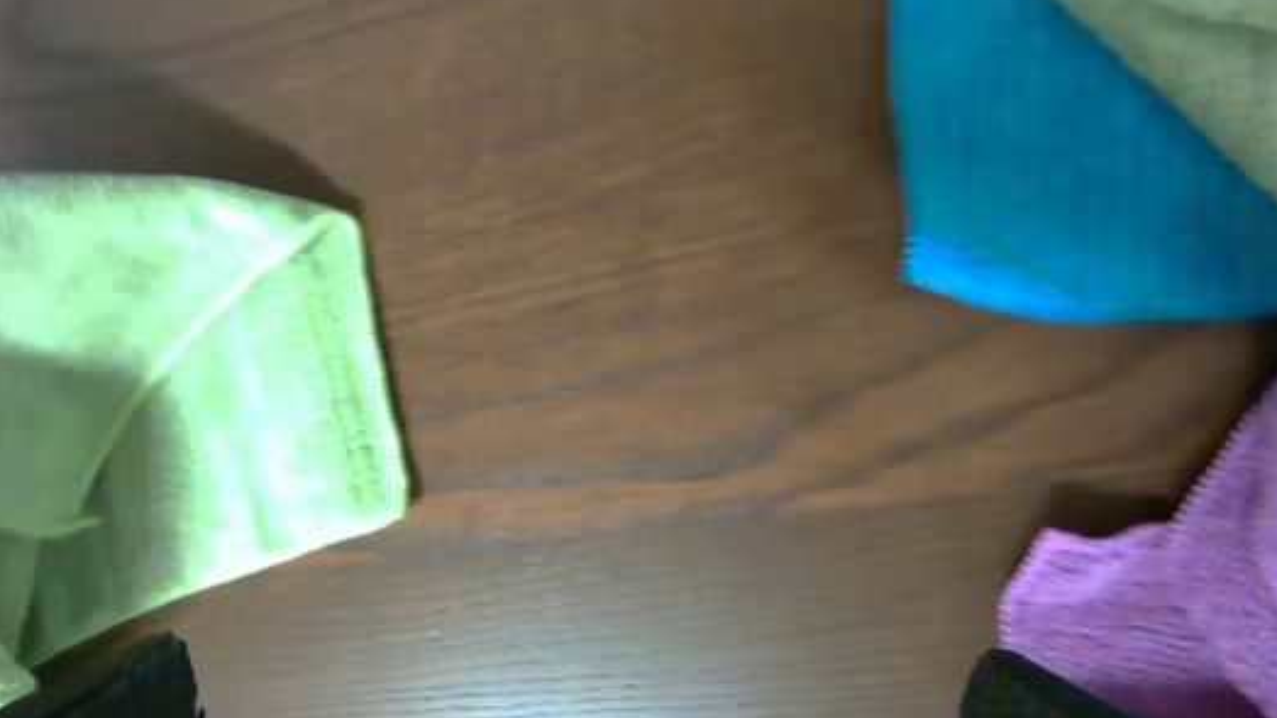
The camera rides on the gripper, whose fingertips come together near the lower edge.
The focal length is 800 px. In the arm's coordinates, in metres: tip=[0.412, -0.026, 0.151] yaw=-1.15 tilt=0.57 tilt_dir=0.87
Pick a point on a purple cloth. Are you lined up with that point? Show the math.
Purple cloth: at (1192, 616)
Going straight down, the gripper lands at: (715, 569)
Error right in the image ≈ 0.122 m
Error up in the image ≈ -0.006 m
Image right, in the arm's axes = (cos(yaw), sin(yaw)) = (cos(-1.15), sin(-1.15)) = (0.408, -0.913)
Image up, in the arm's axes = (-sin(yaw), cos(yaw)) = (0.913, 0.408)
Move = error right * image right + error up * image up = 0.122 * (0.408, -0.913) + (-0.006) * (0.913, 0.408) = (0.044, -0.114) m
New position = tip + move = (0.412, -0.026) + (0.044, -0.114) = (0.456, -0.140) m
Length of the move = sqrt(0.044^2 + (-0.114)^2) = 0.122 m
Lined up (within 0.02 m)? 0.122 >= 0.02, so no
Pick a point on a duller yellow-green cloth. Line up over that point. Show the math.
Duller yellow-green cloth: at (1246, 45)
Going straight down, the gripper lands at: (715, 569)
Error right in the image ≈ 0.137 m
Error up in the image ≈ 0.138 m
Image right, in the arm's axes = (cos(yaw), sin(yaw)) = (cos(-1.15), sin(-1.15)) = (0.408, -0.913)
Image up, in the arm's axes = (-sin(yaw), cos(yaw)) = (0.913, 0.408)
Move = error right * image right + error up * image up = 0.137 * (0.408, -0.913) + 0.138 * (0.913, 0.408) = (0.182, -0.069) m
New position = tip + move = (0.412, -0.026) + (0.182, -0.069) = (0.594, -0.095) m
Length of the move = sqrt(0.182^2 + (-0.069)^2) = 0.195 m
Lined up to begin with (within 0.02 m)? 0.195 >= 0.02, so no
